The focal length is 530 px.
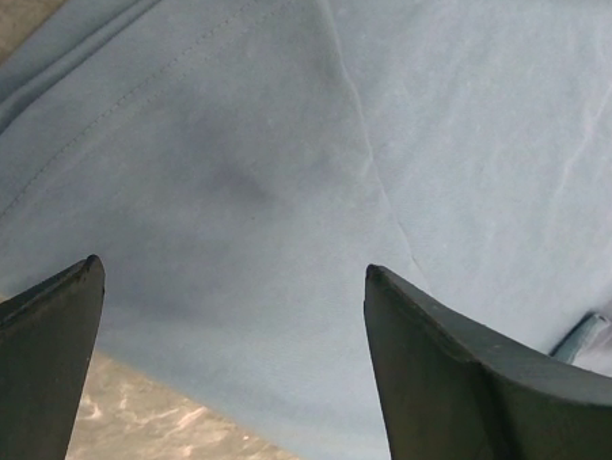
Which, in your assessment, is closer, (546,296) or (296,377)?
(296,377)

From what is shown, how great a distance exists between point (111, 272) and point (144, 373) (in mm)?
59

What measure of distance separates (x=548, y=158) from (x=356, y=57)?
155 mm

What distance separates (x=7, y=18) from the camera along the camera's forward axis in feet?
0.437

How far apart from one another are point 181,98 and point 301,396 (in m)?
0.190

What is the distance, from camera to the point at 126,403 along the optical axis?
23.1 centimetres

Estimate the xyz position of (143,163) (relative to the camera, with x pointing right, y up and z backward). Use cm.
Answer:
(-5.5, 2.3, -17.6)

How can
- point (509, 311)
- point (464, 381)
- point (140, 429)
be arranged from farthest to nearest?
point (509, 311), point (140, 429), point (464, 381)

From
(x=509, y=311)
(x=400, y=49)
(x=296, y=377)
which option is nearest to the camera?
(x=400, y=49)

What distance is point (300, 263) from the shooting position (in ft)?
0.795

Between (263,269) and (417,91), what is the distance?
99 mm

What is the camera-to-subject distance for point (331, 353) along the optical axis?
0.291 meters

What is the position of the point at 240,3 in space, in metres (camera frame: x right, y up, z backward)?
(-0.021, 0.072, -0.166)

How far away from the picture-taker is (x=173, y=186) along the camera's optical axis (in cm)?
18.7

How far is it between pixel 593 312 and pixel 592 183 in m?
0.156

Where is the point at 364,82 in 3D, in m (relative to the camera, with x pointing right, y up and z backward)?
(0.022, 0.058, -0.208)

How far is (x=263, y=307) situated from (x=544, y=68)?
0.175 m

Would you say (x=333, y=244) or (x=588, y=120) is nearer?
(x=333, y=244)

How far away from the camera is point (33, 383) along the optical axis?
0.331 feet

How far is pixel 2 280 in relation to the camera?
6.57 inches

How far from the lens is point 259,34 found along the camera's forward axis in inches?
6.88

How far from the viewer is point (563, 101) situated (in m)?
0.283

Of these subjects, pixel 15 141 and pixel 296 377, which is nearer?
pixel 15 141
